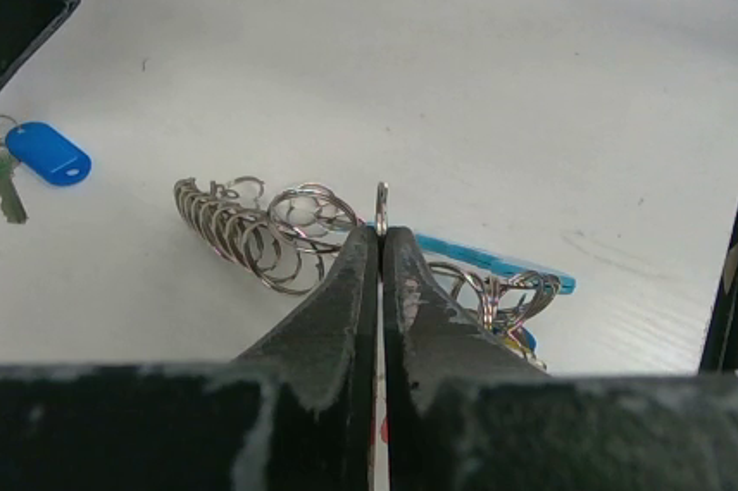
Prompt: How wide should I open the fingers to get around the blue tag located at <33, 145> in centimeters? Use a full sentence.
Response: Edge to edge, the blue tag located at <33, 145> spans 2.1 cm.

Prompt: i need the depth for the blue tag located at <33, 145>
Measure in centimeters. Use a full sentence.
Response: Along the camera's viewing axis, the blue tag located at <33, 145> is 31.5 cm out.

